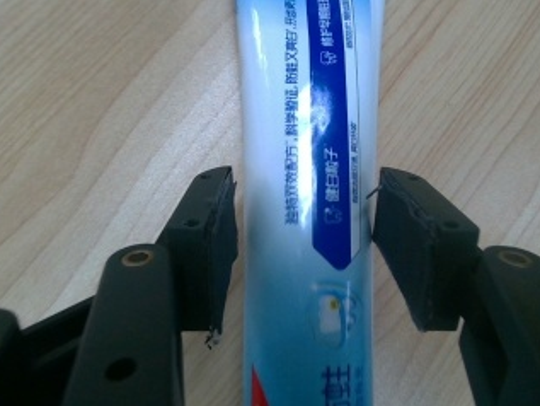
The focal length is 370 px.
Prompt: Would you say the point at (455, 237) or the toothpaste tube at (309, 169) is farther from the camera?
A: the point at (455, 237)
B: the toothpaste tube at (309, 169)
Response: B

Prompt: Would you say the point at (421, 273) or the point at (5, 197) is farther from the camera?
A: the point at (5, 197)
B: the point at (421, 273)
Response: A

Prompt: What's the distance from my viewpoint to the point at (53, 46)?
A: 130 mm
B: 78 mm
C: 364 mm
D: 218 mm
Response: A

